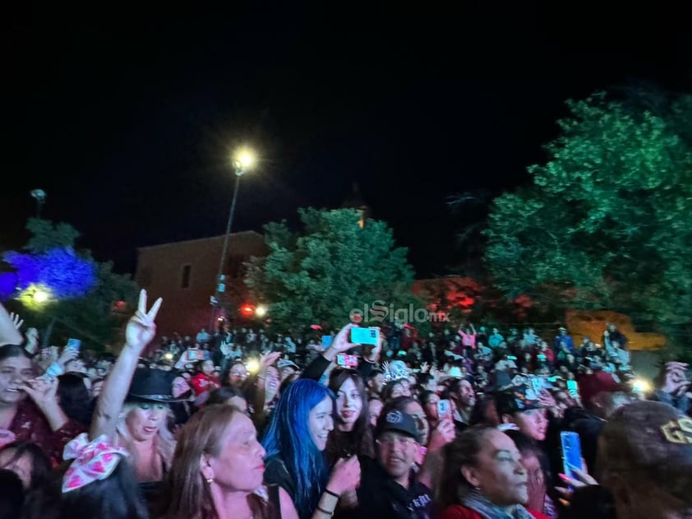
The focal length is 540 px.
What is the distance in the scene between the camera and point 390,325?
800 inches

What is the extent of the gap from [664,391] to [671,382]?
18 centimetres

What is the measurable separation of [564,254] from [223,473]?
51.9 ft

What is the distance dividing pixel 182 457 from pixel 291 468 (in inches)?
40.1

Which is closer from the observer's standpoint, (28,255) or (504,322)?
(504,322)

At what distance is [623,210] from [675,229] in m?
1.41

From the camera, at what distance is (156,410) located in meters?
3.53

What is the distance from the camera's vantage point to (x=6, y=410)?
3486mm

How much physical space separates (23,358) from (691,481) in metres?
3.78

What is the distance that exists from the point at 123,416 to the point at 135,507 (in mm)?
1497

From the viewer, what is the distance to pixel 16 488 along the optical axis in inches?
90.7

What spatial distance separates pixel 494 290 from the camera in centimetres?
2345

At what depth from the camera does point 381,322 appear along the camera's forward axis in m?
24.8

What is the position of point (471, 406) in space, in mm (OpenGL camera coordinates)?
(1513, -1775, -6461)

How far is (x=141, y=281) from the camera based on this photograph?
50781mm

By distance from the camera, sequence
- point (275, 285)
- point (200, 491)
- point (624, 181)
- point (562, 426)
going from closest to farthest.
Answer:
point (200, 491) → point (562, 426) → point (624, 181) → point (275, 285)

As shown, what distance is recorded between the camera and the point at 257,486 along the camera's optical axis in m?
2.41

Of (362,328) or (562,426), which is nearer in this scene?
(562,426)

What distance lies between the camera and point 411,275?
29969 mm

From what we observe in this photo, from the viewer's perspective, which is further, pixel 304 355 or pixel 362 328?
pixel 304 355

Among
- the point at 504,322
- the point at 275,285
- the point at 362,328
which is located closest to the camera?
the point at 362,328

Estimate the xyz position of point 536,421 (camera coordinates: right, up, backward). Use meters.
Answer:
(1.71, -1.45, -4.80)

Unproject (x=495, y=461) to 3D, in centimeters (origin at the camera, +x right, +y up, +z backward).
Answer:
(72, -97, -257)
